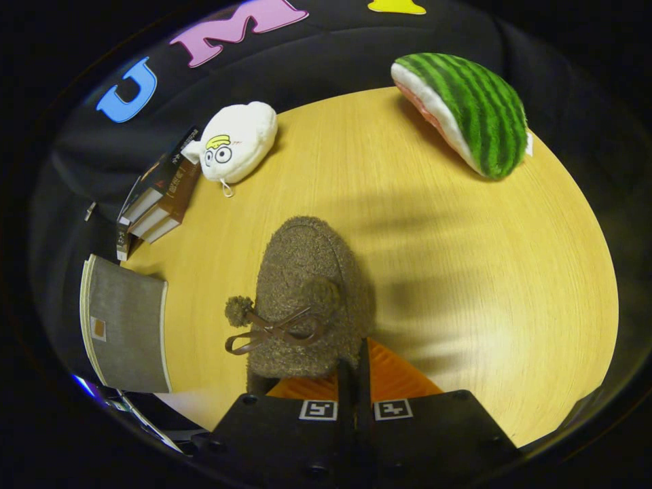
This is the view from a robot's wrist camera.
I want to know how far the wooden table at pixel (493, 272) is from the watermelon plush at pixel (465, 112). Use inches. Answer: 7.1 in
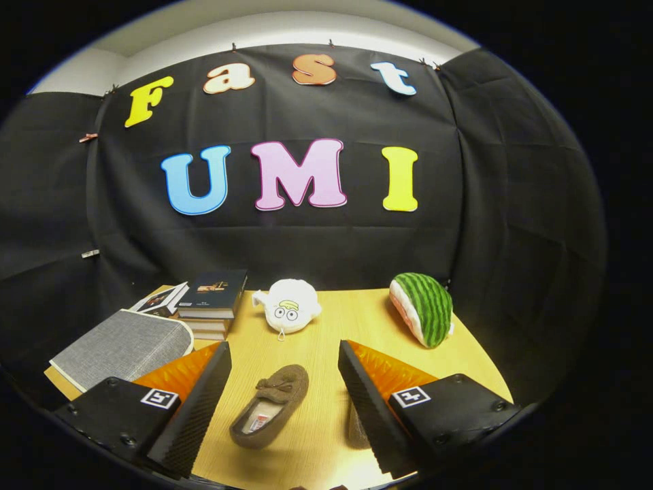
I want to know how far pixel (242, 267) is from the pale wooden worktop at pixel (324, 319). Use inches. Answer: 18.4 in
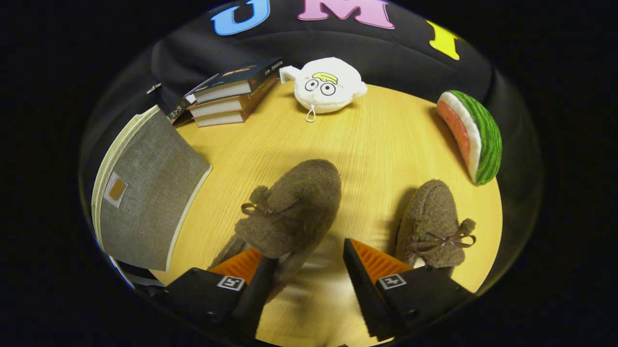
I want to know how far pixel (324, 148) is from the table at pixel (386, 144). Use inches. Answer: 4.9 in
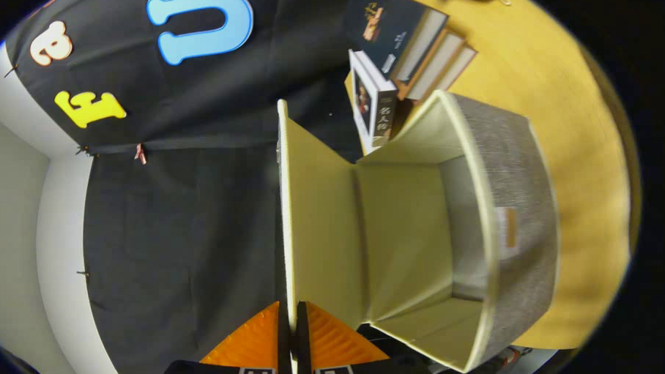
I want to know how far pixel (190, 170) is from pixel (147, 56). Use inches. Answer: 25.0 in
